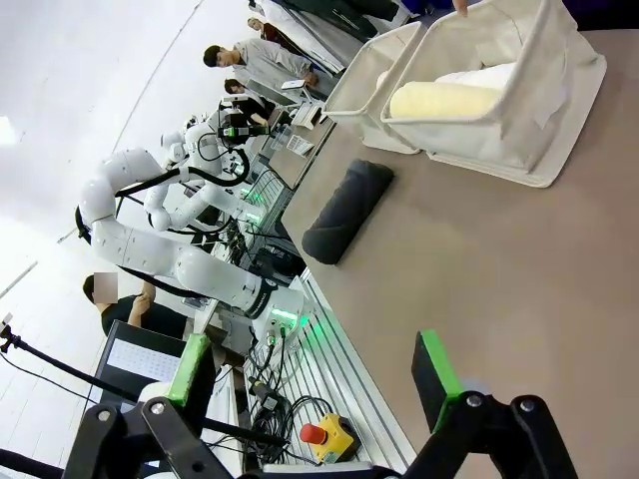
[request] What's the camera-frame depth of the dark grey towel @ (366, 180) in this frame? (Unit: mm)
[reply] 644 mm, roughly.
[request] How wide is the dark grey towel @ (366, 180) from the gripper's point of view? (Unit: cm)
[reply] Looks like 7.5 cm.
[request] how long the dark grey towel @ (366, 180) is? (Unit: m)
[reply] I make the dark grey towel @ (366, 180) about 0.209 m.
